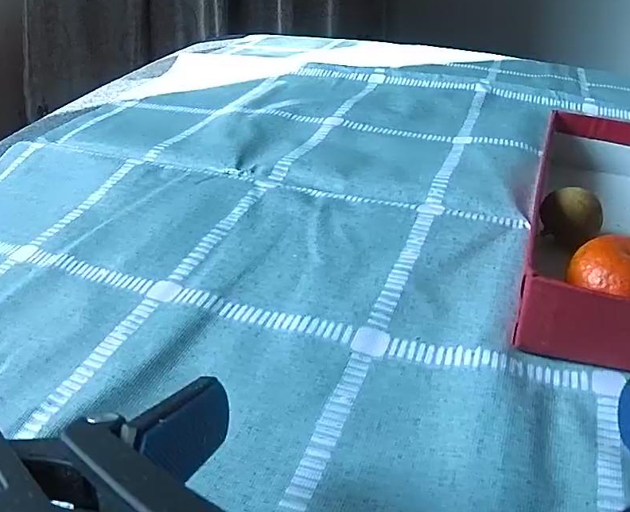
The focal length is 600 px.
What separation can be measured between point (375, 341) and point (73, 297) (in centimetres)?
13.1

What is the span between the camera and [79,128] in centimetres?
41.8

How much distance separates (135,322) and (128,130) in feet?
0.73

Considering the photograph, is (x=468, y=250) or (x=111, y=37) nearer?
(x=468, y=250)

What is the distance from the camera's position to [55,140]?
0.40m

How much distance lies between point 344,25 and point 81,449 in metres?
1.25

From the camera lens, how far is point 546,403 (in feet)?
0.61

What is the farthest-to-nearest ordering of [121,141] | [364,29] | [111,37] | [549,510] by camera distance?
[364,29]
[111,37]
[121,141]
[549,510]

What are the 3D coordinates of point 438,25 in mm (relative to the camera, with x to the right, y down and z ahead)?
(259, -508, 1216)

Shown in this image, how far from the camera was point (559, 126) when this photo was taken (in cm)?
33.2

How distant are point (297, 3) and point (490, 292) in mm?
1027

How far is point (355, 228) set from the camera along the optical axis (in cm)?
28.7

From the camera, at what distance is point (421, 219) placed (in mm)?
290

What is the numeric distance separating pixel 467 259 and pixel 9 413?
20.0cm

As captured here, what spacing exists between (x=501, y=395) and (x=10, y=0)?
75.6cm

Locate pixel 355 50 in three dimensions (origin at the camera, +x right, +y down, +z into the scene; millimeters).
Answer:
(38, -216, 600)

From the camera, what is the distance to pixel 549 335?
198 mm

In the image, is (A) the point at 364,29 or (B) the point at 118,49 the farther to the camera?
(A) the point at 364,29

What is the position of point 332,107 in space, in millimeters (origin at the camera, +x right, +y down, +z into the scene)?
(11, -111, 435)

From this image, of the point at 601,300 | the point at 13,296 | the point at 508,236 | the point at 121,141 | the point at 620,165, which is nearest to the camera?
the point at 601,300

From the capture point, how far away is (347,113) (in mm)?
422

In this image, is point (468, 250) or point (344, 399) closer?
point (344, 399)

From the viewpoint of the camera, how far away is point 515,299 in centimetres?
23.3
